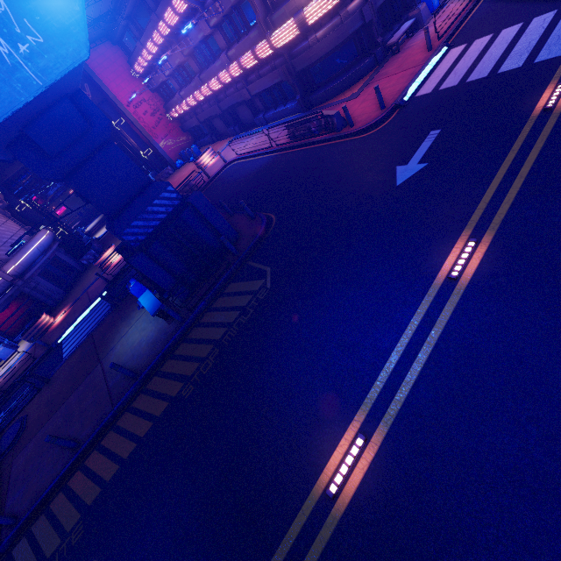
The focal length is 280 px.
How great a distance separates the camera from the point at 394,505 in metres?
4.55

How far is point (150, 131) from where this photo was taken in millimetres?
31266

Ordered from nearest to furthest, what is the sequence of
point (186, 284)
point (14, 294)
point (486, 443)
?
1. point (486, 443)
2. point (186, 284)
3. point (14, 294)

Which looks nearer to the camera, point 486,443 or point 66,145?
point 486,443

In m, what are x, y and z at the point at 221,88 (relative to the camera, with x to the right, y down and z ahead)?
(-4.99, -16.23, 23.66)

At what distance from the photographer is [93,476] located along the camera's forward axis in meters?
8.86

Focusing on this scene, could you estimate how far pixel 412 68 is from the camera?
14.3 meters

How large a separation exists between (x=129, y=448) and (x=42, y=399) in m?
9.02

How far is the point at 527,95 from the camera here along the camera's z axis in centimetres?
874

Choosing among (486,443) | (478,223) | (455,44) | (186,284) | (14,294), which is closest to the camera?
(486,443)

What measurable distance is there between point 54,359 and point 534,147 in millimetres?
24169

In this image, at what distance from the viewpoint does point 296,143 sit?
16797 millimetres

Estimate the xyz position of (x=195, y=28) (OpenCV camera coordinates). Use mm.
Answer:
(-6099, -17983, 20016)

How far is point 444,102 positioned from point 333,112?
502 centimetres

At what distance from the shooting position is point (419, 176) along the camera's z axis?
9180mm

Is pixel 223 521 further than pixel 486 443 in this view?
Yes

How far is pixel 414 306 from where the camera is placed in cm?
648

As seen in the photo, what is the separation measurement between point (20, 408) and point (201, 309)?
1249 cm

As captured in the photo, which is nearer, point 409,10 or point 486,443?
point 486,443

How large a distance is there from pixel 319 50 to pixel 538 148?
1433 cm

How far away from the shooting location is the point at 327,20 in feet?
51.8

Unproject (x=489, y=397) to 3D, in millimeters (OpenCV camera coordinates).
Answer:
(3526, 1973, 4730)

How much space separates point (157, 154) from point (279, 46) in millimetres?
22720
